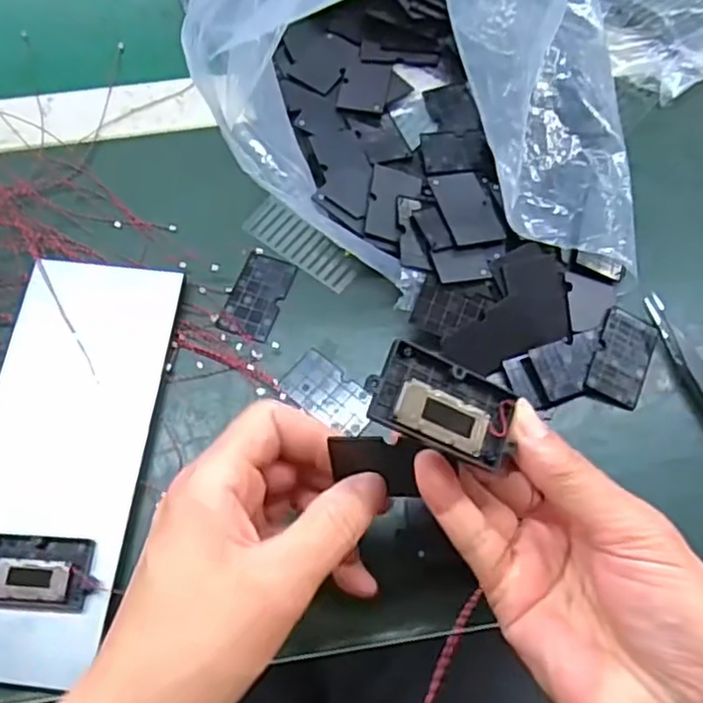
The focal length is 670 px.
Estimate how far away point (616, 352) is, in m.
0.344
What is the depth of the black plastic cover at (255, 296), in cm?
36.3
